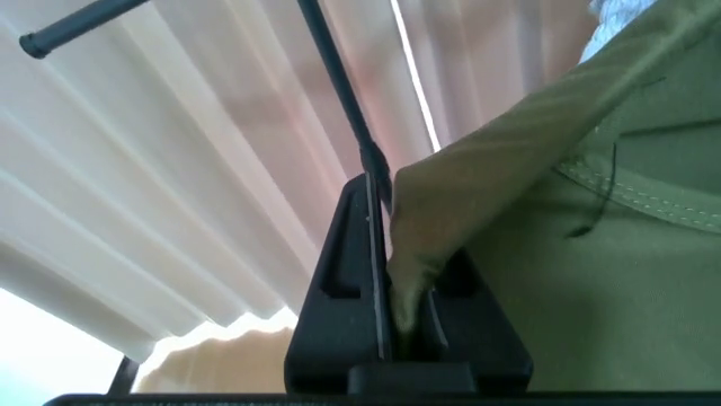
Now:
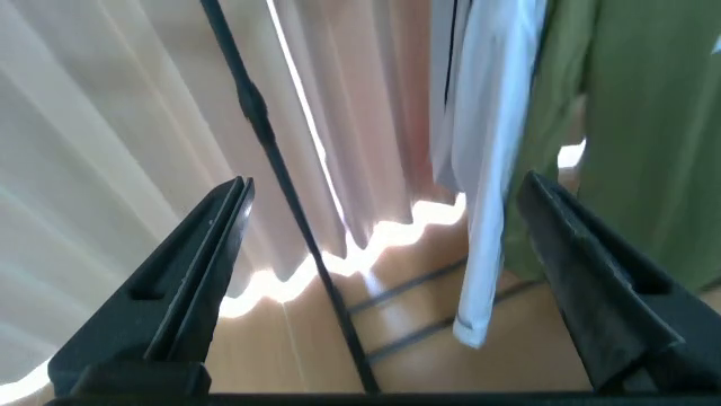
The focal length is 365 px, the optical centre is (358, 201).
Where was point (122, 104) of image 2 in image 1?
[266, 135]
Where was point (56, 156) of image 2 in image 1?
[215, 175]
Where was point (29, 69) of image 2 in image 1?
[200, 110]
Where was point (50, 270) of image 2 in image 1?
[208, 260]
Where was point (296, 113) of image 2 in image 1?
[424, 144]
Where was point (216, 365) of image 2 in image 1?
hidden
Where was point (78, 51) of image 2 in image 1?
[234, 93]
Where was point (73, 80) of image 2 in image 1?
[230, 117]
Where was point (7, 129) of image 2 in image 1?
[184, 155]
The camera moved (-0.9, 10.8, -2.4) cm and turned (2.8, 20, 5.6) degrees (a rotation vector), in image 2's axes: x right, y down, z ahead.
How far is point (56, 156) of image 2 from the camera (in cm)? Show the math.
Match in image 1: (215, 175)
Lens distortion: small
Without the rotation = (215, 175) rotated by (-2.8, -20, -5.6) degrees = (35, 214)
Shift in y = 214 - 156 = 58 px
Pixels from centre = 214 - 201 = 13 px
Depth = (focal length * move down - pixels from centre * move ahead) / shift = (365 * 10.8 - 13 * (-2.4)) / 58 = (3942 - (-31.2)) / 58 = 3973.2 / 58 = 68.5 cm
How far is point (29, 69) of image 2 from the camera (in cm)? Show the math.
Match in image 1: (200, 110)
Lens distortion: small
Without the rotation = (200, 110) rotated by (-2.8, -20, -5.6) degrees = (6, 134)
Shift in y = 134 - 69 = 65 px
Pixels from centre = 134 - 201 = -67 px
Depth = (focal length * move down - pixels from centre * move ahead) / shift = (365 * 10.8 - (-67) * (-2.4)) / 65 = (3942 - 160.8) / 65 = 3781.2 / 65 = 58.2 cm
